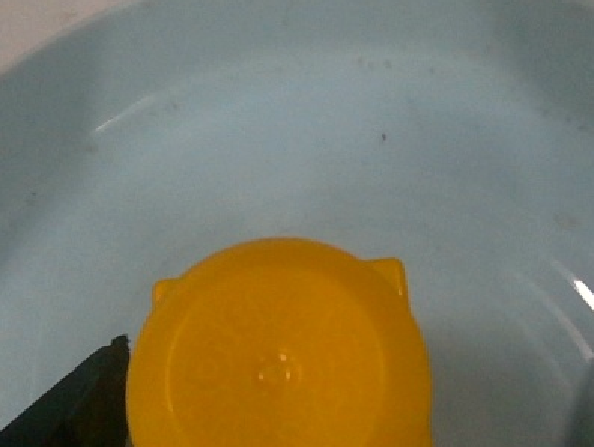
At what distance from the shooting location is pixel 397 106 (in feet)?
0.405

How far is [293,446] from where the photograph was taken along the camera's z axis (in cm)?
6.2

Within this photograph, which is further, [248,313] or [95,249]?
[95,249]

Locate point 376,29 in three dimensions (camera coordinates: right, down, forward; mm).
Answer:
(16, -39, 124)

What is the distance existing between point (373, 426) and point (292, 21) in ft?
0.284

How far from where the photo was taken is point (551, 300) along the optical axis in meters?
0.108

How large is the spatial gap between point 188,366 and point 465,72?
0.087 metres

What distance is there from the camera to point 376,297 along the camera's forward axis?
0.067m

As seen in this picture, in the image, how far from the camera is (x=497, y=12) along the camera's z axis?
0.394 ft

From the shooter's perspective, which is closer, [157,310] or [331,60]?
[157,310]

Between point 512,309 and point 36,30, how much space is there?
0.394 feet

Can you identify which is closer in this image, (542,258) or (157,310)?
(157,310)

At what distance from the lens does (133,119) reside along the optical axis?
12.0 centimetres

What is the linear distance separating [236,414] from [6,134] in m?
0.078

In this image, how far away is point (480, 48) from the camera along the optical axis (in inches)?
4.82

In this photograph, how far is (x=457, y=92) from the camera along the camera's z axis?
12.3 centimetres

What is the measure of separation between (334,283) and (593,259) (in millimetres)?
66

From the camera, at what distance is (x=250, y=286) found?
68 mm

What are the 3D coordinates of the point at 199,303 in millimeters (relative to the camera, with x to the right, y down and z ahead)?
(-11, 9, 69)

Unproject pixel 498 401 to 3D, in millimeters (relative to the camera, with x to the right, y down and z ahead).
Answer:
(34, 30, 102)
